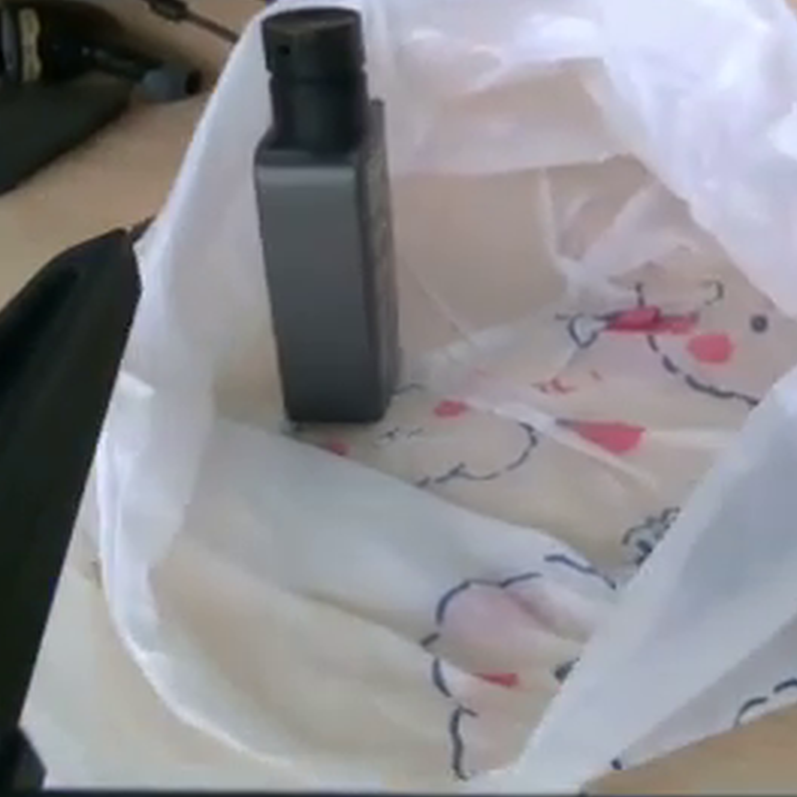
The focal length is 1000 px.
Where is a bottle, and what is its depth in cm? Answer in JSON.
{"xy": [321, 224], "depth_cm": 31.4}
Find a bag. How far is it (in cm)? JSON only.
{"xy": [792, 149], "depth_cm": 36.7}
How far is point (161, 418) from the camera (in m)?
0.282
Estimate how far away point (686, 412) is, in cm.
35.0
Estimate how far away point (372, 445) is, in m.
0.344
